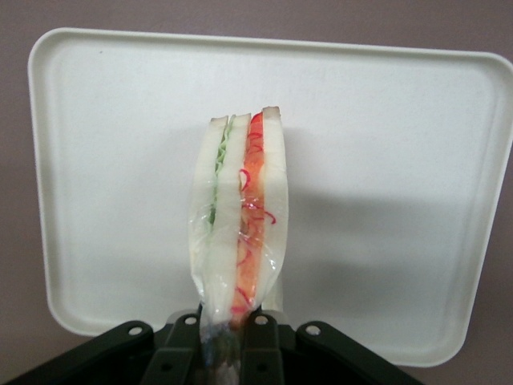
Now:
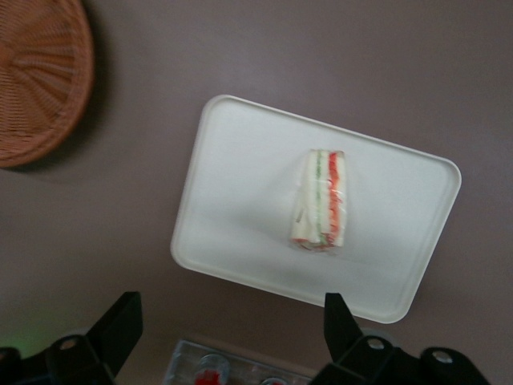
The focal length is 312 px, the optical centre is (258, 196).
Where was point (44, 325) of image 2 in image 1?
out of view
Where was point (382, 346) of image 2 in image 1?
on the gripper
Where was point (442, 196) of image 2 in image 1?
[489, 127]
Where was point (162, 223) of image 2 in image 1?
[27, 270]
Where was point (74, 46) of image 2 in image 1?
out of view
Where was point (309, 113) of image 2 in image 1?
[211, 29]
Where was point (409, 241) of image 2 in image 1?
[442, 220]
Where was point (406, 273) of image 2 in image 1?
[449, 276]
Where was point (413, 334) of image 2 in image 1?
[481, 374]
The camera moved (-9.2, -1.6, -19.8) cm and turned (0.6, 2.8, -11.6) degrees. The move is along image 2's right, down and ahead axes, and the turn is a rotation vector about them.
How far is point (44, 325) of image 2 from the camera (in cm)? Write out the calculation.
Same point in image 1: out of view, so can't triangulate
Depth by eye ≈ 51.5 cm
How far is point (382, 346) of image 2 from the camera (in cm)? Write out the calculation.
Same point in image 1: it moves with the camera, so can't triangulate
Depth by eye ≈ 10.0 cm
